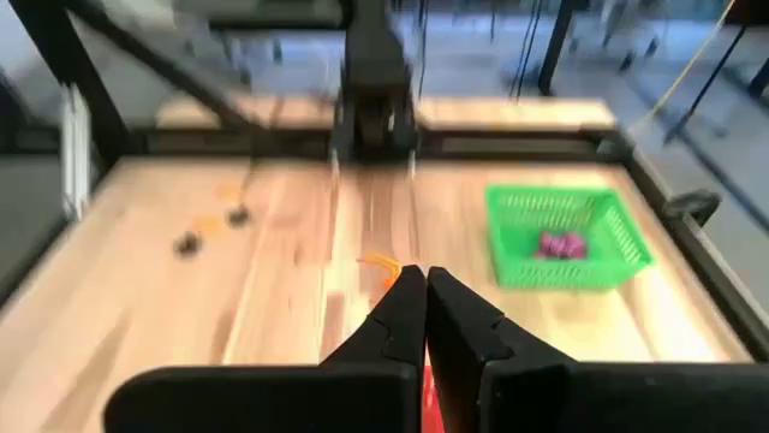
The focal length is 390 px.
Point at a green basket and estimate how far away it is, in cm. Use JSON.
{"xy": [530, 211], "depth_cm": 46.1}
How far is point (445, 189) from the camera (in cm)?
52.5
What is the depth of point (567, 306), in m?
0.400
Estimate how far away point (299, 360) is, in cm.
35.3
